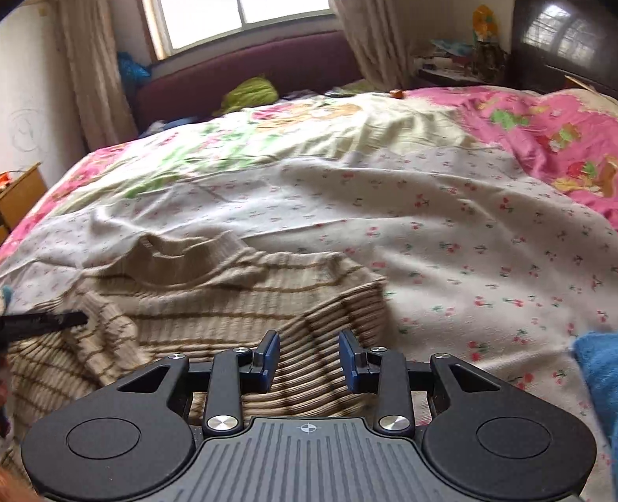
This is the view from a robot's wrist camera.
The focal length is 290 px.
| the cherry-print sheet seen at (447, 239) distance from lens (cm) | 26.7 |
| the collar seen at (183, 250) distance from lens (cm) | 30.4 |
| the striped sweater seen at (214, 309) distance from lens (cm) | 24.7 |
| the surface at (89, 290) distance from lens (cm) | 29.2 |
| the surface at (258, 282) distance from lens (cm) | 26.4 |
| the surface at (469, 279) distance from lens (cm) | 22.8 |
